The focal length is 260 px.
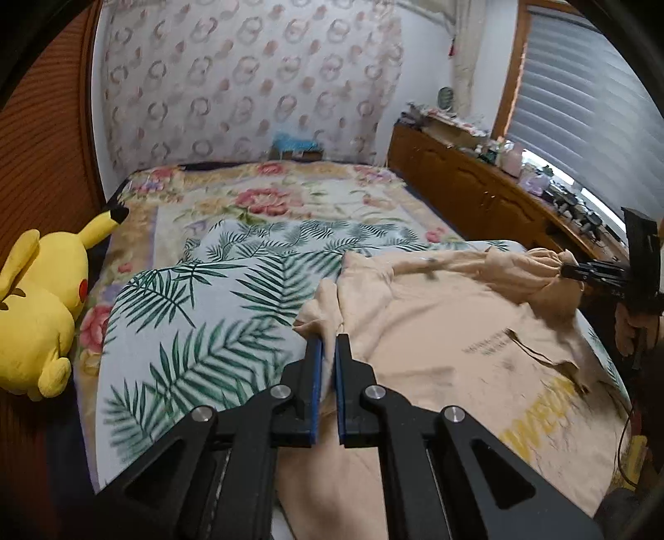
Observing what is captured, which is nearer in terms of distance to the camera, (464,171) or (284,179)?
(284,179)

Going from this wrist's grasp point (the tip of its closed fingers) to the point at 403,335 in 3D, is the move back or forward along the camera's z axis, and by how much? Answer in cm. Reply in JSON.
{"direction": "forward", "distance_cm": 9.4}

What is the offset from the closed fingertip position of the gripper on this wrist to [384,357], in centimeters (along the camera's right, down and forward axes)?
(4.5, 3.3, 7.2)

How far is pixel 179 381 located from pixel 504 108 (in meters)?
2.27

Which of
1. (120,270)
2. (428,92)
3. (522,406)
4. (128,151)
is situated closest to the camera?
(522,406)

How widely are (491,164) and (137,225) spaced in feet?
6.58

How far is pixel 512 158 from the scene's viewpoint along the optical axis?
1.26 meters

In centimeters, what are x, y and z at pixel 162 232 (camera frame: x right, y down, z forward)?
(-53.5, -13.8, 67.8)

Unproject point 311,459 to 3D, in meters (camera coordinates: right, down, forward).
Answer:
(-0.012, 0.118, 0.134)

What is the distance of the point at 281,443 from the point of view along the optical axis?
2.48 inches

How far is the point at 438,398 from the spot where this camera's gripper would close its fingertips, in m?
0.12

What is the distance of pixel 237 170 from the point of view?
1097mm

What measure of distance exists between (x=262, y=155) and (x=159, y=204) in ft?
3.78

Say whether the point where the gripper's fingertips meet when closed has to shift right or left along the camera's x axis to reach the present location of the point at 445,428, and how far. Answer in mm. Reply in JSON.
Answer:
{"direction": "right", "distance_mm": 32}

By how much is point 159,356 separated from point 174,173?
1.12 meters

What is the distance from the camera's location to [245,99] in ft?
4.64

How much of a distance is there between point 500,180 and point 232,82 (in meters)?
1.84

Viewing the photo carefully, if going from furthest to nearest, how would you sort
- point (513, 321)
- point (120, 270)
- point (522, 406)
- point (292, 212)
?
point (292, 212), point (120, 270), point (513, 321), point (522, 406)

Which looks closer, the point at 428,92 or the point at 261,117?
the point at 261,117

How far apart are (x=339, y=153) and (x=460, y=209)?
3.472 feet

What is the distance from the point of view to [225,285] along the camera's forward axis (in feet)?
0.78

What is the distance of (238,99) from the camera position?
139.5 cm

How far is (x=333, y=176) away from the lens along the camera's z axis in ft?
3.96

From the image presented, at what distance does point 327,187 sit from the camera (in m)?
1.11

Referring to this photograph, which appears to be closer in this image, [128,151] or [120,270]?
[120,270]

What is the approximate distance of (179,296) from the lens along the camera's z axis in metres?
0.22

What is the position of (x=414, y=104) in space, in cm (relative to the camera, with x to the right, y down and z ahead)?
(68.4, -139.2, 165.2)
